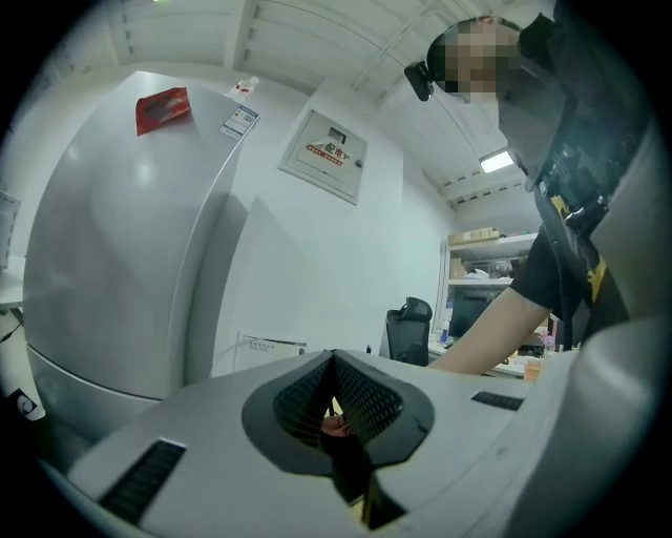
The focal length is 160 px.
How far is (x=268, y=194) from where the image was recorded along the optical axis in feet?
2.137

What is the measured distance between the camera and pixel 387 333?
36.73 inches

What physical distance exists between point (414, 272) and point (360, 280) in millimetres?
866

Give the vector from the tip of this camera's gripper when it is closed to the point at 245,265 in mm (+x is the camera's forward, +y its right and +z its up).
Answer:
(490, -378, 74)

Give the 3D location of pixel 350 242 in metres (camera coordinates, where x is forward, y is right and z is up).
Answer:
(0.847, 0.081, 0.153)

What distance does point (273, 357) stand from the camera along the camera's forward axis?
0.618m

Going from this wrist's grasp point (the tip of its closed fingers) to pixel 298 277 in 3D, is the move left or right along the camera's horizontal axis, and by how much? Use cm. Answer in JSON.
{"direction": "left", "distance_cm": 17.3}

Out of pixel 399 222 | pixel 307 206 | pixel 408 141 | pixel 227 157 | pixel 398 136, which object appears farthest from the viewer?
pixel 408 141

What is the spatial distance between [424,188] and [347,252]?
167.8 centimetres

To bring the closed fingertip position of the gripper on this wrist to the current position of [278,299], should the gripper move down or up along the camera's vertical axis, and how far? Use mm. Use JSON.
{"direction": "down", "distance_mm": 76}

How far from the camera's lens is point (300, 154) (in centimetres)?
72.5

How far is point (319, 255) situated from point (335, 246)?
0.336 feet

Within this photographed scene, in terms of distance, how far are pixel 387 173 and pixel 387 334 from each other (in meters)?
1.133

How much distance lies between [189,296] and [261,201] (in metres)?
0.524

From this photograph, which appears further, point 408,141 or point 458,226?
point 458,226

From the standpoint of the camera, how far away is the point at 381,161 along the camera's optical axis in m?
1.021

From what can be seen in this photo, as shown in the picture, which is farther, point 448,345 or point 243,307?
point 448,345

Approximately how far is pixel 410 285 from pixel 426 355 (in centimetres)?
64.0

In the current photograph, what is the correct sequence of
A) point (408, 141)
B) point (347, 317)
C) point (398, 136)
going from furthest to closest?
point (408, 141), point (398, 136), point (347, 317)

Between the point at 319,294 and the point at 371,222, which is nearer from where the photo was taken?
the point at 319,294

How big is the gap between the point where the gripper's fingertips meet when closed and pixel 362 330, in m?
0.824

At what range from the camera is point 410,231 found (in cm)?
145.8

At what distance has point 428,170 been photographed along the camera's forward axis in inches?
69.97

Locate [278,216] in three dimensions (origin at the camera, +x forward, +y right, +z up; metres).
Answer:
(0.672, -0.255, 0.241)

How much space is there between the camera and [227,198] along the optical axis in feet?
2.388

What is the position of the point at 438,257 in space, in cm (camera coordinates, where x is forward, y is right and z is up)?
(174.3, 127.0, 15.2)

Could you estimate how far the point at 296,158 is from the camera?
715 millimetres
